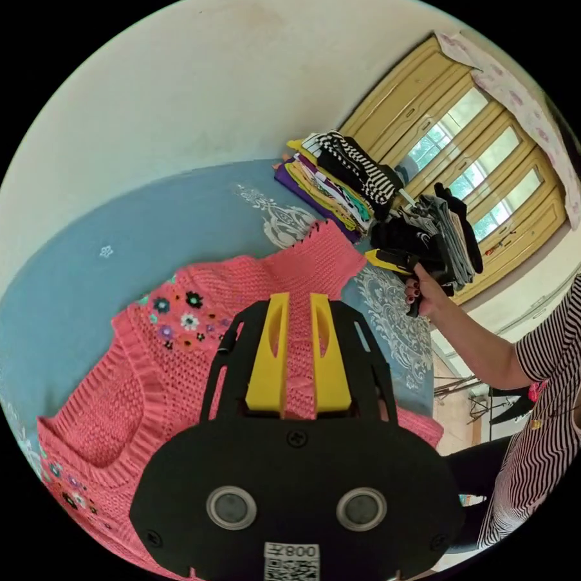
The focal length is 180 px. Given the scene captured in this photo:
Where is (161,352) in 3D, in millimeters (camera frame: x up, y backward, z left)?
(-73, -180, 158)

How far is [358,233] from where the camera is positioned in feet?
2.030

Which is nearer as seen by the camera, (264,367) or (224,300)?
(264,367)

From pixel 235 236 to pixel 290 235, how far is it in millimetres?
151

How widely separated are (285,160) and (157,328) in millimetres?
704

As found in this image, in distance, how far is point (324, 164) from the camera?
20.12 inches

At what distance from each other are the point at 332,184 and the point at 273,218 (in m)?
0.275

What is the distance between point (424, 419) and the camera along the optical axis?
30.1 centimetres

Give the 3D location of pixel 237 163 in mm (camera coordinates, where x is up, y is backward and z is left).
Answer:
(451, -544, 189)

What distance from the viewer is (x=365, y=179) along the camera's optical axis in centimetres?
48.6

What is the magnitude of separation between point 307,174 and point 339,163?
118 millimetres

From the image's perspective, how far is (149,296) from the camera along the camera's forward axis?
199 mm

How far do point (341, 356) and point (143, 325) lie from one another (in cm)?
23.2

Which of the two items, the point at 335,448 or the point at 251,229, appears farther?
the point at 251,229

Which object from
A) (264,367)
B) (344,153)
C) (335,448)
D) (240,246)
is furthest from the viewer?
(344,153)

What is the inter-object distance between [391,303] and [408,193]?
106.5cm

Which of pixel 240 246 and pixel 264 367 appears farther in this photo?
pixel 240 246

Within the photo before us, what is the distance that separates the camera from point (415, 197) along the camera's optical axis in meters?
1.058

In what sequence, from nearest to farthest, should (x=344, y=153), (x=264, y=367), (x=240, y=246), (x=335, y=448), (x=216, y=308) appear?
(x=335, y=448), (x=264, y=367), (x=216, y=308), (x=240, y=246), (x=344, y=153)

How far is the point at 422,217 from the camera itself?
0.556 m

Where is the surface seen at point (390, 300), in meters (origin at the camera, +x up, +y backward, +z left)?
(-0.030, -0.540, -0.327)

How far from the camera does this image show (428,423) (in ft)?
0.970

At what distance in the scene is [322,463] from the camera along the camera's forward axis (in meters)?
0.037
